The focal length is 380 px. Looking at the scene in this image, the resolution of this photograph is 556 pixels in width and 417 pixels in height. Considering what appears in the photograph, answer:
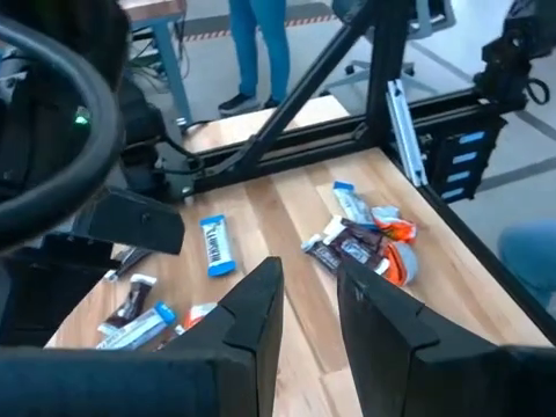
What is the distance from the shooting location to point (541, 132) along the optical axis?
2.027 metres

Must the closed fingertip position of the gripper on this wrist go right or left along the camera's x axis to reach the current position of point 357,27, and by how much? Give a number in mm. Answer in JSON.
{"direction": "right", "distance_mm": 88}

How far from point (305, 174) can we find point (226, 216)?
0.139 metres

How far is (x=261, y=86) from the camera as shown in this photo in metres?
2.543

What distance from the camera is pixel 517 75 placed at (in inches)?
23.91

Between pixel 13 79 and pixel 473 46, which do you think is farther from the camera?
pixel 473 46

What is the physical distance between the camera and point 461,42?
280.0cm

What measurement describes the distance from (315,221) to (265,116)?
0.902 feet

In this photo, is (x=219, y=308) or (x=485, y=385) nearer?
(x=485, y=385)

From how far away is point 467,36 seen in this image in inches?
113.12

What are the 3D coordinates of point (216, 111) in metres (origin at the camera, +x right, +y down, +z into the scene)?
(-0.392, -0.612, 2.381)

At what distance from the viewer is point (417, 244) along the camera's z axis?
1.513ft

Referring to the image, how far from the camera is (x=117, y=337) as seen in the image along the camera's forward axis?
38.1 centimetres

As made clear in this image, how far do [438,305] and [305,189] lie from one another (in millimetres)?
239

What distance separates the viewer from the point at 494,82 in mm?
629

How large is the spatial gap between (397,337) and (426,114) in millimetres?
647

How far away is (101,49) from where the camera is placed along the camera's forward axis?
185 mm

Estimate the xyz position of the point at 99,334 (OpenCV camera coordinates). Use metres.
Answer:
(-0.195, 0.137, 0.406)

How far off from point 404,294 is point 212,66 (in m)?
3.022

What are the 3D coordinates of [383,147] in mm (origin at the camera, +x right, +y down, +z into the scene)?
(169, -97, 600)

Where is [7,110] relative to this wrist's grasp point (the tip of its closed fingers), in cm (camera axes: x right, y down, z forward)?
(-13.3, -6.4, 6.0)

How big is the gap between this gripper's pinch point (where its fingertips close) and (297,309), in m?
0.314

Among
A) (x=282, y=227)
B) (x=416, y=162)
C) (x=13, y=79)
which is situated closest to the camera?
(x=13, y=79)

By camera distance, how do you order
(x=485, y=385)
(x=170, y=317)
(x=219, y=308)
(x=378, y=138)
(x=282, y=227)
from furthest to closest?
(x=378, y=138), (x=282, y=227), (x=170, y=317), (x=219, y=308), (x=485, y=385)

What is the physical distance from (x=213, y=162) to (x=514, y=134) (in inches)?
79.82

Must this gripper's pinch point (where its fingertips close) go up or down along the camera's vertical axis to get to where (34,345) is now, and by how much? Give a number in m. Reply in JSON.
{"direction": "down", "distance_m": 0.046}
